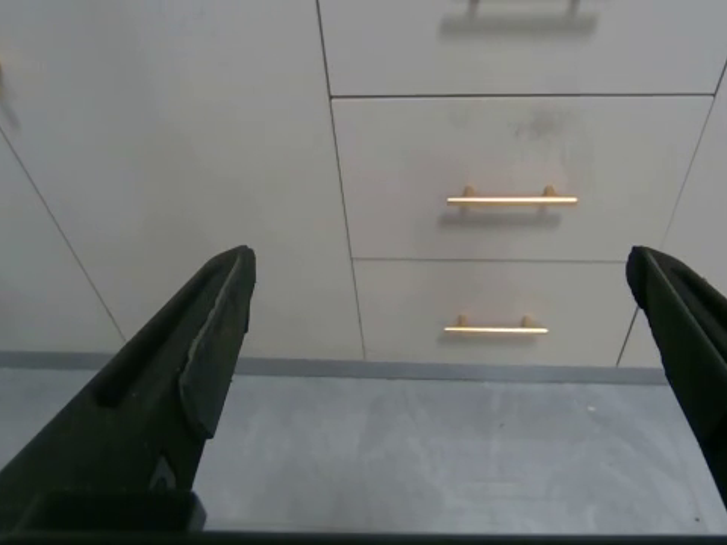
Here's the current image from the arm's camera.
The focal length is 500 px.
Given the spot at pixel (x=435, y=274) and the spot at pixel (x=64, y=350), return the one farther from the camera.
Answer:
the spot at pixel (x=64, y=350)
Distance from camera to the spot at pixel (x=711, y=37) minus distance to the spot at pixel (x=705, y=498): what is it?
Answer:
around -19.6 cm
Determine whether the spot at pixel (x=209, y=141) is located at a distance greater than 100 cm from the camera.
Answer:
no
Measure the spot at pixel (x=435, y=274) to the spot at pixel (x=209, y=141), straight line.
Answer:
around 34.4 cm
